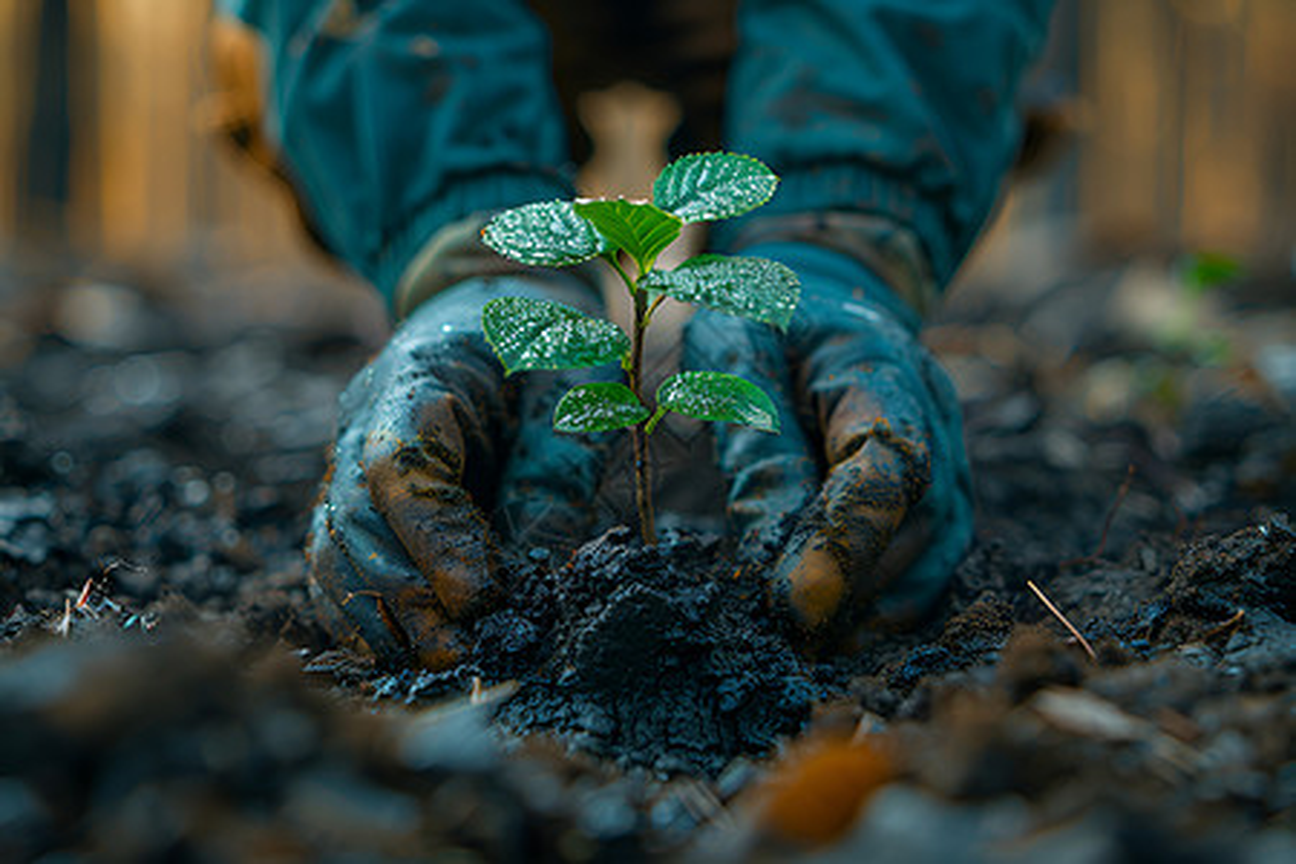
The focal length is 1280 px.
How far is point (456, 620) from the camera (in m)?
0.486
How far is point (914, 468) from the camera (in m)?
0.506
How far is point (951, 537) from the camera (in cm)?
55.5
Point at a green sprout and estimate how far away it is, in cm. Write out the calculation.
Pixel: (646, 292)
Edges: (563, 430), (730, 154)
Size in the image = √((730 − 563)² + (430 − 154)²) = 323 px
Actual size ≈ 11.5 cm
Distance = focal length × actual size / size in the image = 1280 × 11.5 / 323 = 45.6 cm
